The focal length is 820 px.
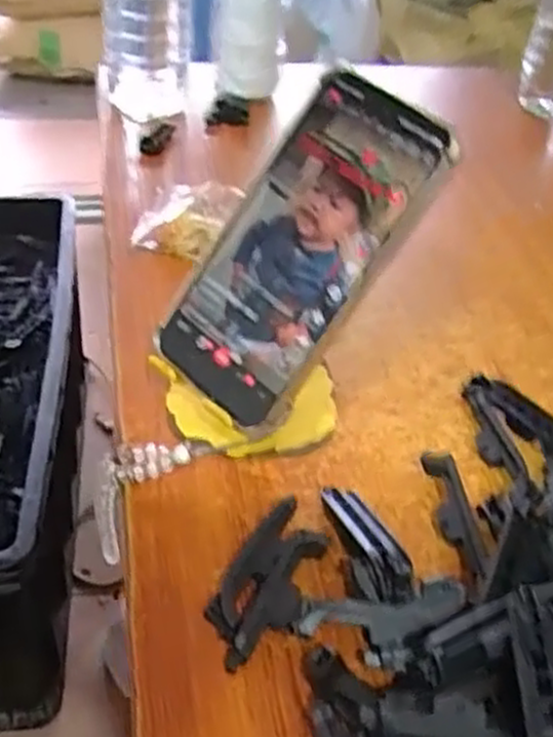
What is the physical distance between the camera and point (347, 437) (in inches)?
17.24

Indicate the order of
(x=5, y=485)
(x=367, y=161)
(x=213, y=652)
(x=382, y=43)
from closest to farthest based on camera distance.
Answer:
1. (x=213, y=652)
2. (x=367, y=161)
3. (x=5, y=485)
4. (x=382, y=43)

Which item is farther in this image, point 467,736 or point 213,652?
point 213,652

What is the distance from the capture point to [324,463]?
422mm

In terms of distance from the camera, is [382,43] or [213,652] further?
[382,43]

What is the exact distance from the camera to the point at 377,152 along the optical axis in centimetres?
37.1

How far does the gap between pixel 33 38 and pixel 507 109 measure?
1.573 metres

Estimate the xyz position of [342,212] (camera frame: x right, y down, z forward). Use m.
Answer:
(0.031, -0.072, 0.379)

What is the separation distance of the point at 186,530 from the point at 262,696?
0.085 metres

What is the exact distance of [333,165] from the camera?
38.1 centimetres

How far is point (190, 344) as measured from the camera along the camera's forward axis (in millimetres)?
405

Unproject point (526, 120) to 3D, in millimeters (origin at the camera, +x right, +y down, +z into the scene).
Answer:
(249, -247, 807)

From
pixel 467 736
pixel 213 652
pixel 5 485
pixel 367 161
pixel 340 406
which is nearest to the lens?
pixel 467 736

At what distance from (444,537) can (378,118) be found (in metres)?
0.199

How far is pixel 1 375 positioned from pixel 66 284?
15.2 centimetres

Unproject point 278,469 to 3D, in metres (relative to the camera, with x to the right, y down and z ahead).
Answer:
(0.001, 0.051, 0.419)

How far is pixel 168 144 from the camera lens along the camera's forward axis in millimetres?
657

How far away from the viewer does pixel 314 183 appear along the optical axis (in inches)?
15.02

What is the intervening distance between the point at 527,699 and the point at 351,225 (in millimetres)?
209

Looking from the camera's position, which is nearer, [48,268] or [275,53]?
[275,53]

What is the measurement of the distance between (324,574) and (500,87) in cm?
61.7

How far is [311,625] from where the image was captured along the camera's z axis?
0.339 meters

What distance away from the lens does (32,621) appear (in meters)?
1.170
